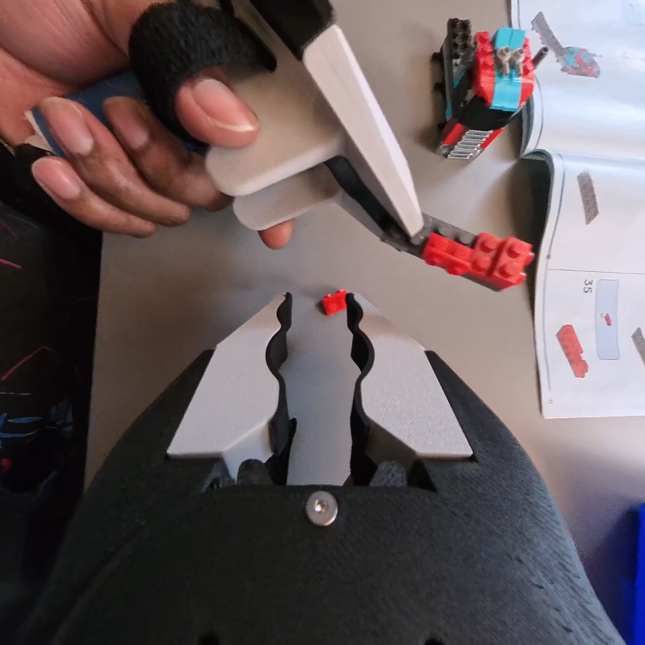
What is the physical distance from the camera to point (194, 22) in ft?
0.248

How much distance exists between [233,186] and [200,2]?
2.51 inches

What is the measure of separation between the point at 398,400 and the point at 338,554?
0.135 ft

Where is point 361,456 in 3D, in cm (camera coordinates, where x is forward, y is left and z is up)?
(15.9, -2.3, -7.8)

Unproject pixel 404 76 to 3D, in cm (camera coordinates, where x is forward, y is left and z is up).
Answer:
(19.5, -5.9, 17.7)

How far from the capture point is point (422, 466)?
0.063m

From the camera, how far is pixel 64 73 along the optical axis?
0.099 m

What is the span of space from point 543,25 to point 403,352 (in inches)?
12.19

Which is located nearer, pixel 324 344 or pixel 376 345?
pixel 376 345

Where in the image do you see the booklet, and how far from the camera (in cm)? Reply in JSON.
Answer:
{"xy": [593, 279], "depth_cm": 18.8}

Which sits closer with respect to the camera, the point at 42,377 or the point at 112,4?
the point at 112,4

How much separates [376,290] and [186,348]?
12.0cm

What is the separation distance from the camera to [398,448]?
0.216 feet

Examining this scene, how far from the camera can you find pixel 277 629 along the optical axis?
3.8 cm

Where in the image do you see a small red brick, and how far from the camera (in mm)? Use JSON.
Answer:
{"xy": [333, 303], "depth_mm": 163}

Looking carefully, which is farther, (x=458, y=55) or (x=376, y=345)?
(x=458, y=55)

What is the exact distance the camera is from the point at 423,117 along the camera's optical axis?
193mm

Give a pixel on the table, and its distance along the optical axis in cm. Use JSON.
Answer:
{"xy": [209, 272], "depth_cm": 16.3}

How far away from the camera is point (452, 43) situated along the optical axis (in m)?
0.185

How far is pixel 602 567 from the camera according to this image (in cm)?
16.9
